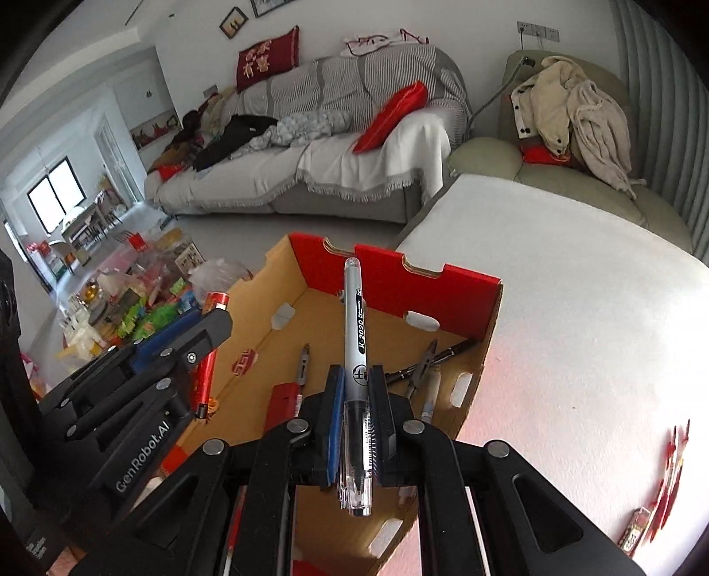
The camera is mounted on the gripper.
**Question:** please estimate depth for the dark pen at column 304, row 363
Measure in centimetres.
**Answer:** 28.4 centimetres

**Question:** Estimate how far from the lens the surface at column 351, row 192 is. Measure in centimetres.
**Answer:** 106.1 centimetres

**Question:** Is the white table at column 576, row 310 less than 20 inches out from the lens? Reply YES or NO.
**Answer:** YES

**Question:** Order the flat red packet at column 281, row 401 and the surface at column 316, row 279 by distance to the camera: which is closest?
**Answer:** The flat red packet at column 281, row 401

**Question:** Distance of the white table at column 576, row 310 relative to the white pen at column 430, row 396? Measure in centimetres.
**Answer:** 22.8 centimetres

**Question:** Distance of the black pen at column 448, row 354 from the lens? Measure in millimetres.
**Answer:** 262 millimetres

